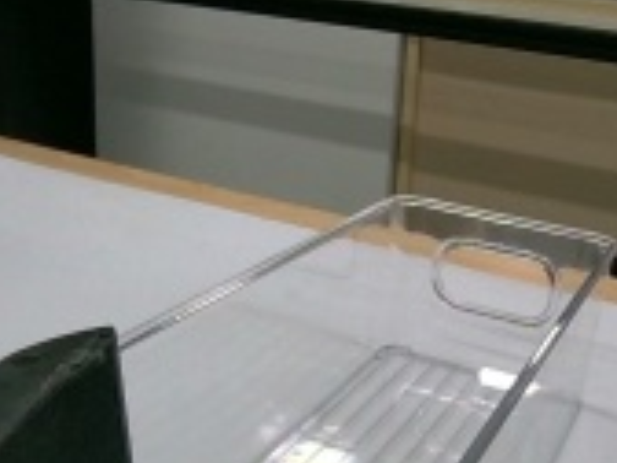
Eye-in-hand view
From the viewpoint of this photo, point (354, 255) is thirty-two centimetres away.
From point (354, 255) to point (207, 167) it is one hundred fifty-six centimetres.
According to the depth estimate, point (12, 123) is one hundred sixty-seven centimetres from the camera.
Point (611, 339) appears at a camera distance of thirty-eight centimetres.
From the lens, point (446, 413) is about thirty-one centimetres away.
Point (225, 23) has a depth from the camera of one hundred seventy-three centimetres.
